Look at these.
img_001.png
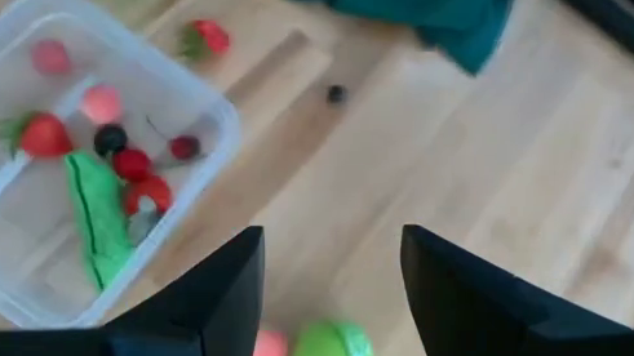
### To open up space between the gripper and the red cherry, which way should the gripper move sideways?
right

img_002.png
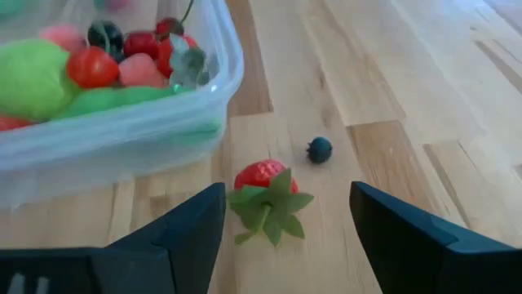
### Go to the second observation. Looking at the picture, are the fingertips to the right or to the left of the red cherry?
right

